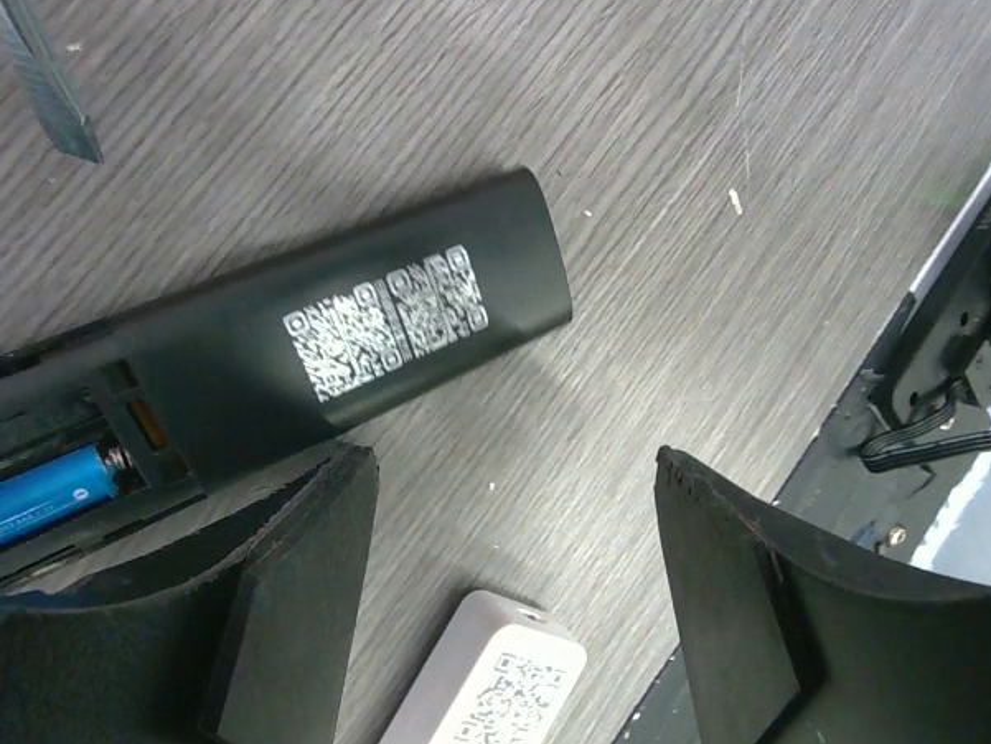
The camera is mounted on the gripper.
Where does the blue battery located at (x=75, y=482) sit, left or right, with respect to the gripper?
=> From what I can see, left.
